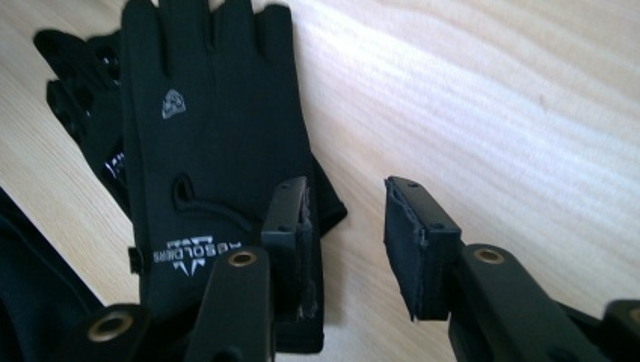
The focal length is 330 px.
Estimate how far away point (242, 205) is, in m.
0.14
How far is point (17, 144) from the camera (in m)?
0.21
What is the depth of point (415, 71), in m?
0.17
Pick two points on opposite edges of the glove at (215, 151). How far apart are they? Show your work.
Actual span: about 9.4 cm
Edges: (127, 159), (309, 143)
Apparent span = sqrt((309 - 127)^2 + (159 - 143)^2) = 183 px
